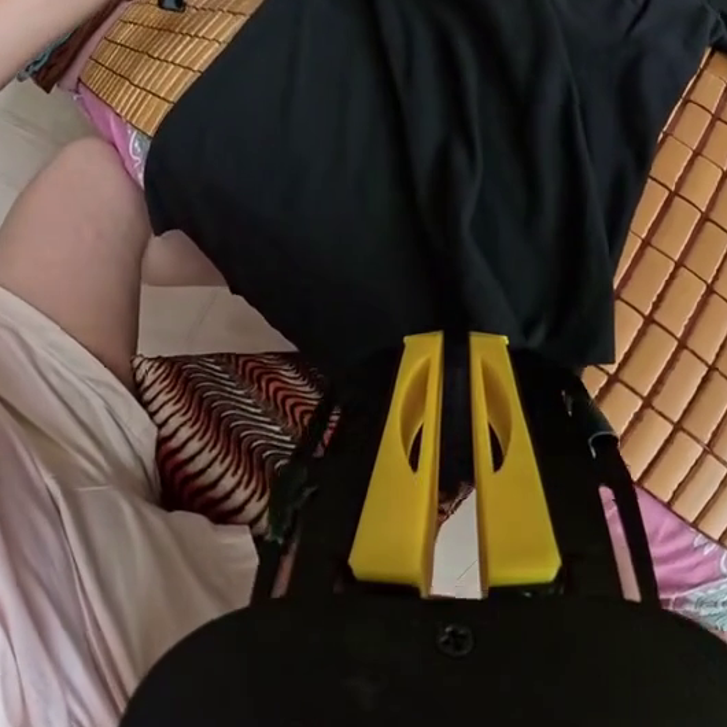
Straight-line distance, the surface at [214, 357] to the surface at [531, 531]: 38.8cm.
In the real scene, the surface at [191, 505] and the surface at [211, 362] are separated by 14.8cm, point to point.
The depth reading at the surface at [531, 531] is 6.1cm.
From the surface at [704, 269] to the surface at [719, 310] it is 2.6cm.
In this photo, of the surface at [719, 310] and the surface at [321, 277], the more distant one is the surface at [321, 277].
